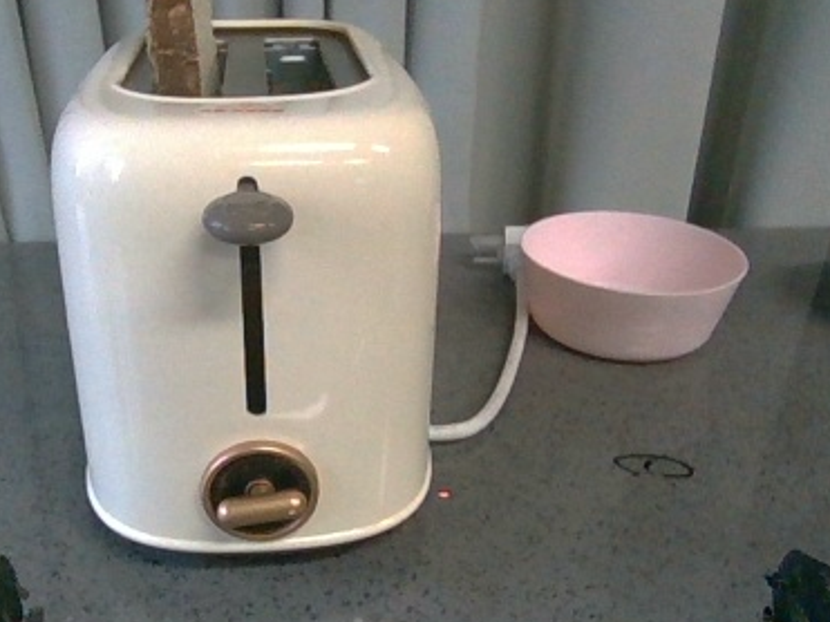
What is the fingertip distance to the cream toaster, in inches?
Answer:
About 5.6 in.
